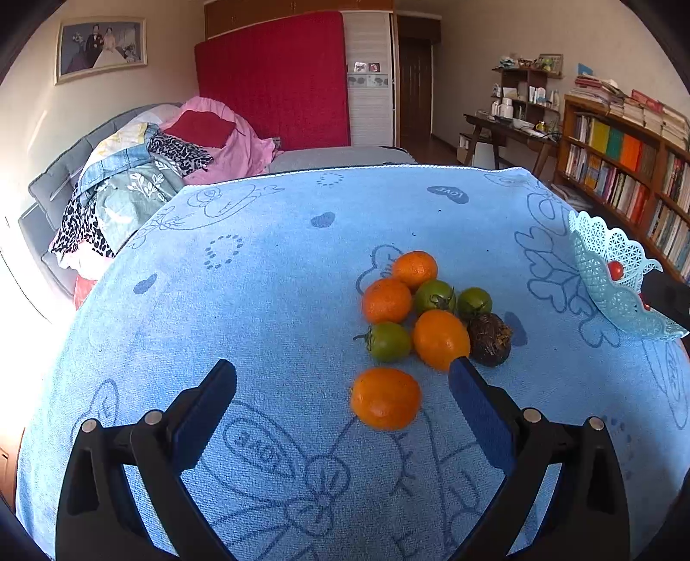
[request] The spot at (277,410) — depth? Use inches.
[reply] I'd say 6.2 in.
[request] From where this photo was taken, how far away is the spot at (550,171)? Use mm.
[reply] Approximately 1415 mm.
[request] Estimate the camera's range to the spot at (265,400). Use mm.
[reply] The camera is 160 mm from the spot at (265,400).
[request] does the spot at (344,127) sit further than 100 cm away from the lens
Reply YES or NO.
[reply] YES
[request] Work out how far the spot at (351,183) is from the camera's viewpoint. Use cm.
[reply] Estimated at 43.6 cm.
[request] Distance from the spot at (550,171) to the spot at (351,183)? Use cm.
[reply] Close to 197.0 cm.
